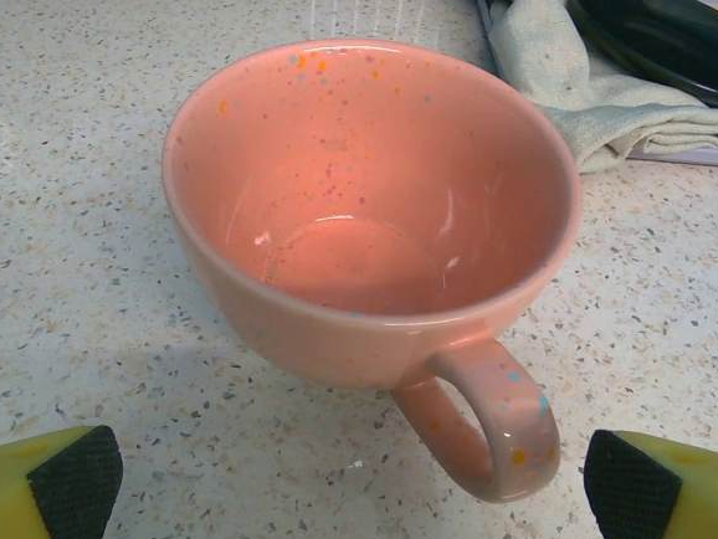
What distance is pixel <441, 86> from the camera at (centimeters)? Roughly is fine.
17 cm
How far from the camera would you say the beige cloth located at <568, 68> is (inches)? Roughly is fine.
10 in
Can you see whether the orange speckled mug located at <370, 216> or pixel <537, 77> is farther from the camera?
pixel <537, 77>
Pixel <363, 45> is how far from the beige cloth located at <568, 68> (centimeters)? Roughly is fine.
15 cm
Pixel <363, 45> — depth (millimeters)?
167 mm
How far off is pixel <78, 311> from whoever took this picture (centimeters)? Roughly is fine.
18 cm
